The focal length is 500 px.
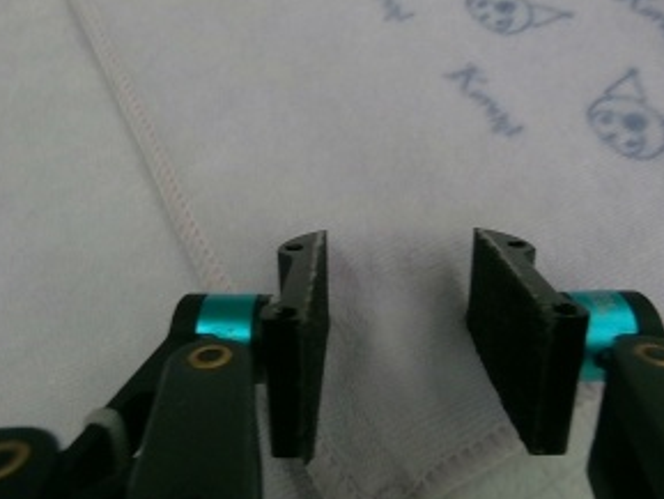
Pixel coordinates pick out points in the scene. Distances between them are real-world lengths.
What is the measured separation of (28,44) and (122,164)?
74 millimetres

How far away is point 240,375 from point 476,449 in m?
0.085

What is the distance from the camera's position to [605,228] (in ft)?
0.494

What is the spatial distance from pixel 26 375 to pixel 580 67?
0.208 metres

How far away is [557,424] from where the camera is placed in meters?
0.077

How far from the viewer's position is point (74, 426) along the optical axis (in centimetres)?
13.6

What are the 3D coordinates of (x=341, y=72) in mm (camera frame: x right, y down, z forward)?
(4, -65, 184)

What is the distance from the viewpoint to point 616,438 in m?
0.066

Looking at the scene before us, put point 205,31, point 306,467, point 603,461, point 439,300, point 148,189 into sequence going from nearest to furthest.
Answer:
point 603,461
point 306,467
point 439,300
point 148,189
point 205,31

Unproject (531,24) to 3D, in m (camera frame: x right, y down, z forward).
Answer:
(0.076, -0.086, 0.188)

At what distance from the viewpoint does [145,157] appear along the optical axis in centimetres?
17.2

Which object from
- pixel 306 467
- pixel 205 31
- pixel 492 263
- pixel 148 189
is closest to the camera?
pixel 492 263

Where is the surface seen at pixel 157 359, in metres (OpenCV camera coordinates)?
(-0.027, 0.017, 0.078)

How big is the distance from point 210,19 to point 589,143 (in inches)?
5.84

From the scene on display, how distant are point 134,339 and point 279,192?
0.062 m

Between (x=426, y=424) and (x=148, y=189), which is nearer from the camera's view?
(x=426, y=424)

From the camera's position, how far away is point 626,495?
6.3 cm

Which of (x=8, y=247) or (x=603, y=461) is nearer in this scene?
(x=603, y=461)

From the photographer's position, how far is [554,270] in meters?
0.147

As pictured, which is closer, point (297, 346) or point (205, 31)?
point (297, 346)

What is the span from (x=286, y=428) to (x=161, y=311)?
0.267 ft

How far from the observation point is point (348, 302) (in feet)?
0.475

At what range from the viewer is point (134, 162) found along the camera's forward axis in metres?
0.172
